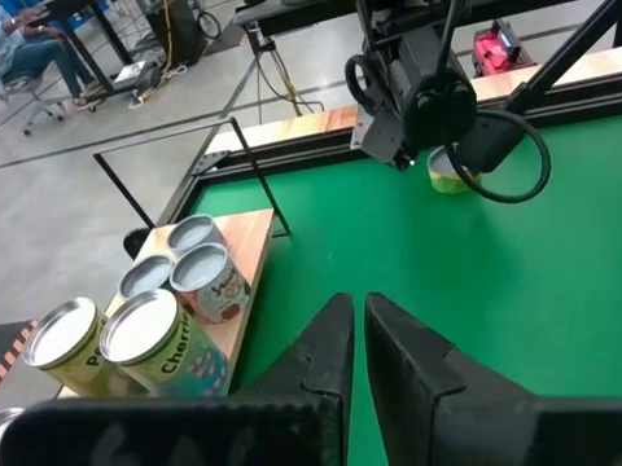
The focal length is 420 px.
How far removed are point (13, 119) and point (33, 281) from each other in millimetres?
3655

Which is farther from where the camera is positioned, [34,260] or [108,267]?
[34,260]

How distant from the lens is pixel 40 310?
2.203 meters

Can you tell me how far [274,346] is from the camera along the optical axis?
0.459m

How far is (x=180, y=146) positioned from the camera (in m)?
3.098

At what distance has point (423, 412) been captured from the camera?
0.061 m

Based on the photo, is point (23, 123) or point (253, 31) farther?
point (23, 123)

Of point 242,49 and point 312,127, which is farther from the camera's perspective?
point 242,49

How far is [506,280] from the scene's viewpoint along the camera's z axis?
0.421 metres

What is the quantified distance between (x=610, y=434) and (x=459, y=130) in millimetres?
330

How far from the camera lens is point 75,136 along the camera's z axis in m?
4.048

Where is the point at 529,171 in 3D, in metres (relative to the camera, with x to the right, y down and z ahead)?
(0.274, -0.077, 0.518)

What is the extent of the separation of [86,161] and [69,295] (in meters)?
1.696

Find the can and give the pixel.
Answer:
(452, 175)

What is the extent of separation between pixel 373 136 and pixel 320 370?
0.392 metres

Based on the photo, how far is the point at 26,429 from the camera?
0.036 metres

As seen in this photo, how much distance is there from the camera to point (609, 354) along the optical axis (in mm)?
340

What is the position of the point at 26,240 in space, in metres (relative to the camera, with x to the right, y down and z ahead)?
(-1.908, 0.048, 2.836)
